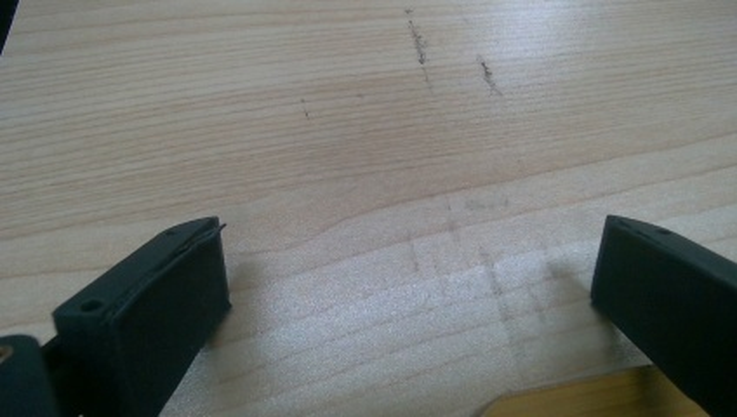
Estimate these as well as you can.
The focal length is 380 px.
<question>How far away from the viewer does the point at [477, 155] sit? No need to be exact.</question>
<answer>~12 cm</answer>
<question>Less than 10 cm from the camera: is that where the point at [237, 37] is?</question>
<answer>No</answer>
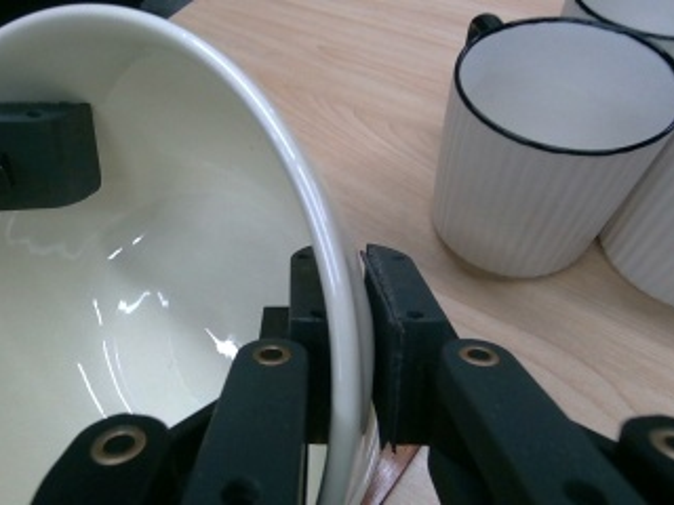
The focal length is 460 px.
<question>How far away from the viewer does the point at [253, 24] sit? No need to be exact.</question>
<answer>~41 cm</answer>
<question>Less than 50 cm from the camera: is that where the point at [569, 230] is?</question>
<answer>Yes</answer>
